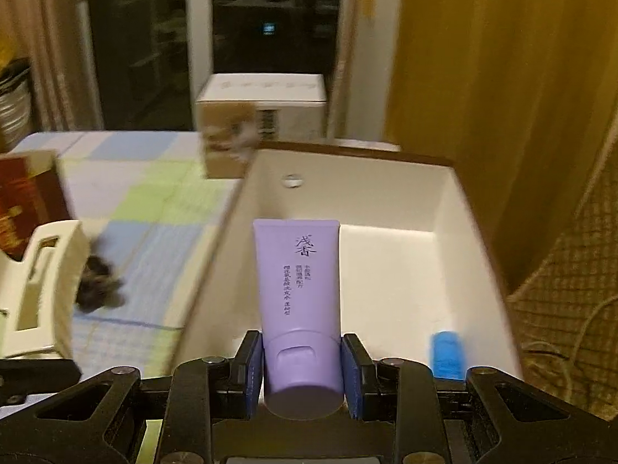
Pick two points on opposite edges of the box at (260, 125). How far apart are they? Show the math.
Physical size ≈ 18.6 cm
Endpoints: (197, 125), (323, 125)
Apparent size = 323 − 197 = 126 px
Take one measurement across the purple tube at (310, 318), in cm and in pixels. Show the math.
Physical size ≈ 2.7 cm
Endpoints: (262, 319), (339, 318)
Apparent size = √((339 − 262)² + (319 − 318)²) = 77 px
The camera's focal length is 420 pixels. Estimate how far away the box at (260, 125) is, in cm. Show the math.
Distance from the camera = focal length × physical size ÷ apparent size = 420 × 18.6 ÷ 126 = 62.0 cm
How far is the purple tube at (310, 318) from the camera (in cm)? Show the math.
Distance from the camera = focal length × physical size ÷ apparent size = 420 × 2.7 ÷ 77 = 14.7 cm
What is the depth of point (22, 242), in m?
0.413
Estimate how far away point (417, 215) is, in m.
0.536
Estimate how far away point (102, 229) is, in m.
0.536
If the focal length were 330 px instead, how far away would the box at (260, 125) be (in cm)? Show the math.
Distance from the camera = focal length × physical size ÷ apparent size = 330 × 18.6 ÷ 126 = 48.7 cm
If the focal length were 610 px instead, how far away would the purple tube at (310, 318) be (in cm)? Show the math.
Distance from the camera = focal length × physical size ÷ apparent size = 610 × 2.7 ÷ 77 = 21.4 cm
